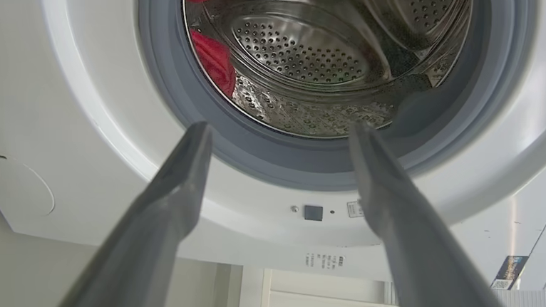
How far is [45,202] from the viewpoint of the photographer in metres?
0.485

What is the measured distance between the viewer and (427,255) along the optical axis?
70 millimetres

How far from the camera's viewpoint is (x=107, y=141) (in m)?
0.396

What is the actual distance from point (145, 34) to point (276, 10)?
1.316 ft

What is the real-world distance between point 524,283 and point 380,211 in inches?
18.39

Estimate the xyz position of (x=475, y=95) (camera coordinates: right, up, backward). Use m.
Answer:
(0.184, 0.052, -0.309)

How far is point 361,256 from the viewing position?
1.449 ft

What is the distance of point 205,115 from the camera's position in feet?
1.257

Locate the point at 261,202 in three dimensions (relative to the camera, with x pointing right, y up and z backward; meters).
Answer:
(-0.014, -0.059, -0.441)

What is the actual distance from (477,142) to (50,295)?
74.2 cm

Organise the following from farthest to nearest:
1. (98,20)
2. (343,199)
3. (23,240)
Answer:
(23,240) → (343,199) → (98,20)

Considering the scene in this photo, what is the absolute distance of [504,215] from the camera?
36.8cm

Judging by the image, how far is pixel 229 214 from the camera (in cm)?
45.1

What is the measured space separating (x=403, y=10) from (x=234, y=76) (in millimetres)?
347

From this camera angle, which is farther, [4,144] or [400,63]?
[400,63]

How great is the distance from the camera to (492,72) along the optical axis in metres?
0.293

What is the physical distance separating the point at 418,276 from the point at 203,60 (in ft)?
1.406

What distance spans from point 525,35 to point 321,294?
2.009 metres

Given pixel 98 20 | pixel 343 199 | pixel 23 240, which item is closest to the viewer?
pixel 98 20

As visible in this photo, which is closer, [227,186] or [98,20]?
[98,20]

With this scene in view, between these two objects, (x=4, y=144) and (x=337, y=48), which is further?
(x=337, y=48)

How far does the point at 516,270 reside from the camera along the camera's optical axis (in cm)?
41.7

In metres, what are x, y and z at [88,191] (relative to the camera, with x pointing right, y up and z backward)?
(-0.230, -0.046, -0.453)
